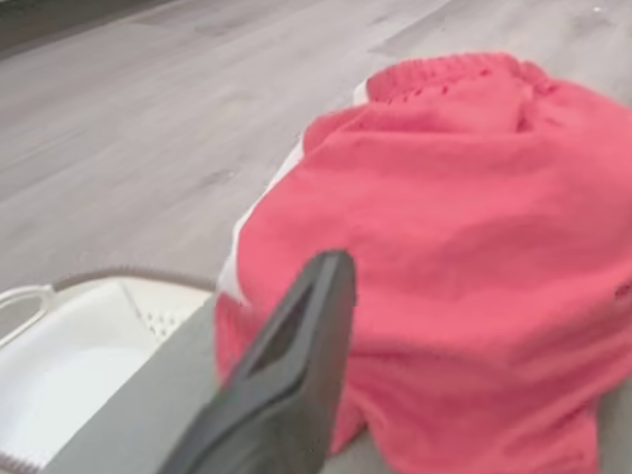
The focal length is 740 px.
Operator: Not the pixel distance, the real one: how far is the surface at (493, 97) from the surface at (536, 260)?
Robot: 9.0 cm
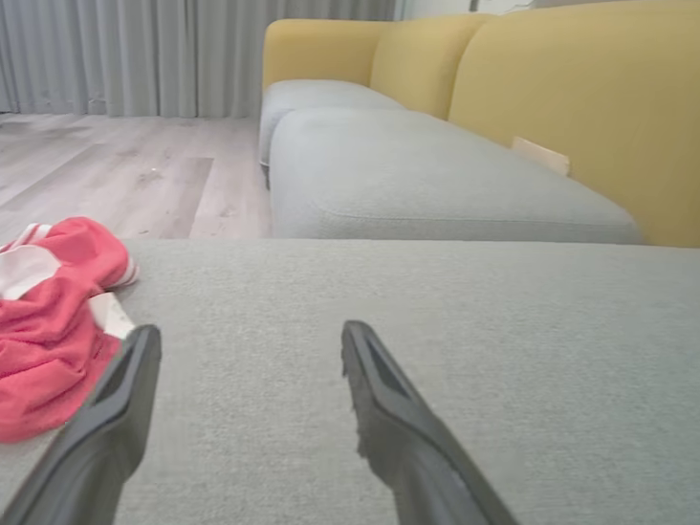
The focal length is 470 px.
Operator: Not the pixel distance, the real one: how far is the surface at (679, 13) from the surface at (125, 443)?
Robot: 113.8 cm
